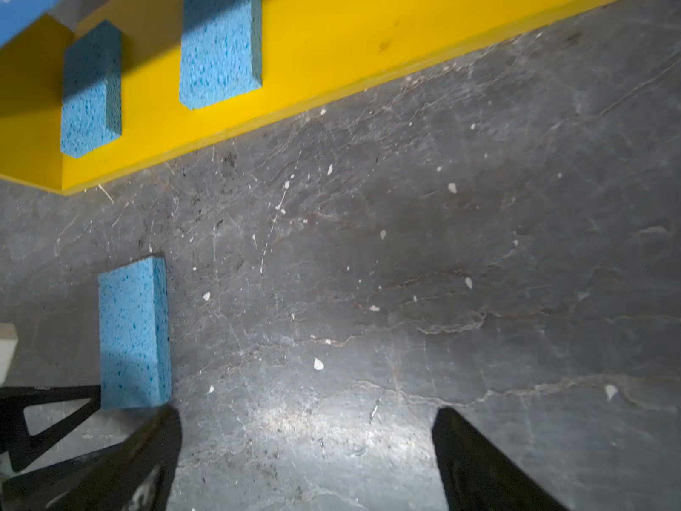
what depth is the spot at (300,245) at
21.7 cm
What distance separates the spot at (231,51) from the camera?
22.2 cm
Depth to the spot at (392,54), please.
20.1 cm
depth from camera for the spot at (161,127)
25.7 cm
